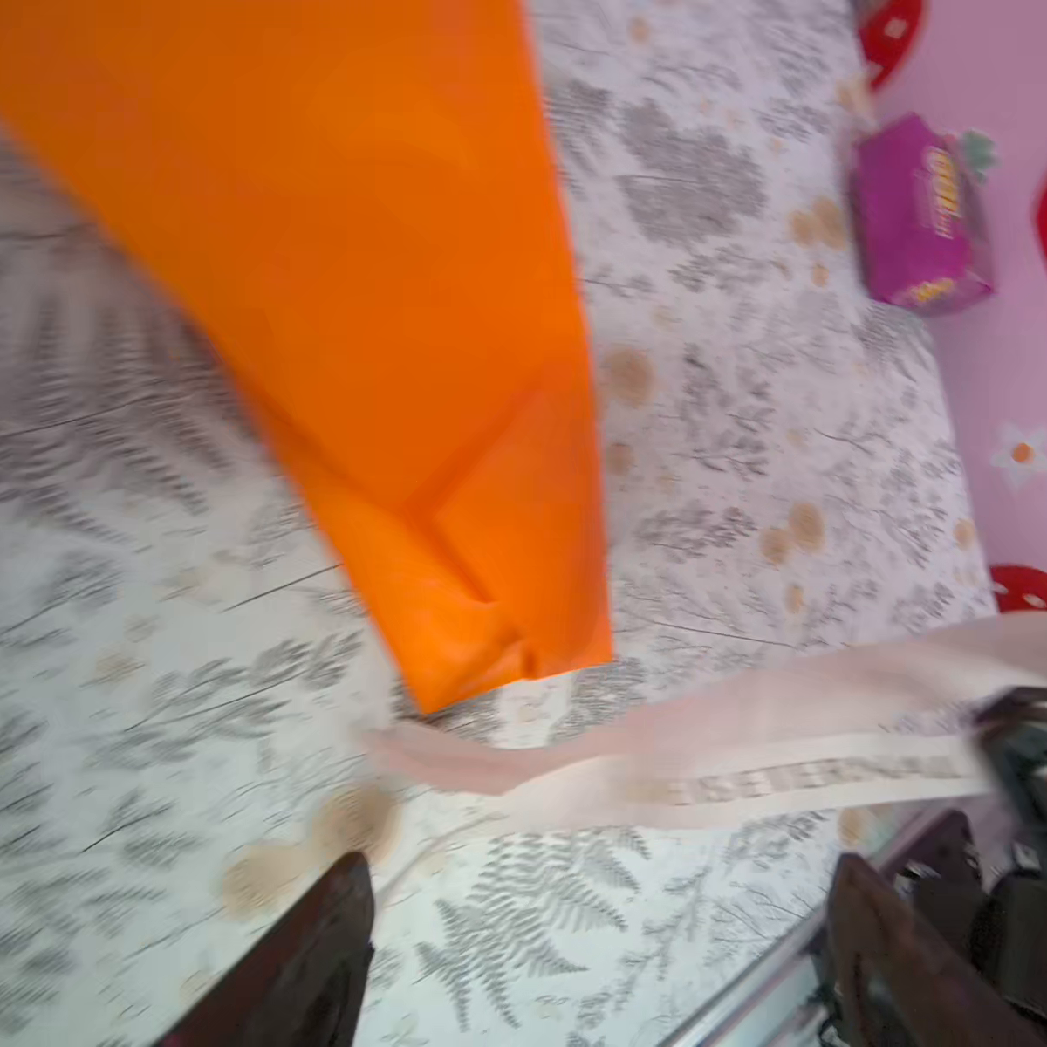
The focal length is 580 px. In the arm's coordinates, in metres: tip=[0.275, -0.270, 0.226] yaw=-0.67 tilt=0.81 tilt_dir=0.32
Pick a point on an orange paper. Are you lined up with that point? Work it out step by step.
Orange paper: at (309, 154)
Where the gripper would land, going straight down: (366, 741)
Gap right in the image ≈ -0.047 m
Gap up in the image ≈ 0.228 m
Image right, in the arm's axes = (cos(yaw), sin(yaw)) = (cos(-0.67), sin(-0.67)) = (0.784, -0.621)
Image up, in the arm's axes = (-sin(yaw), cos(yaw)) = (0.621, 0.784)
Move = gap right × image right + gap up × image up = -0.047 × (0.784, -0.621) + 0.228 × (0.621, 0.784) = (0.105, 0.208) m
Goal = tip + move = (0.275, -0.270) + (0.105, 0.208) = (0.380, -0.062) m
Length of the move = √(0.105² + 0.208²) = 0.233 m
Lined up (within 0.02 m)? 0.233 ≥ 0.02, so no
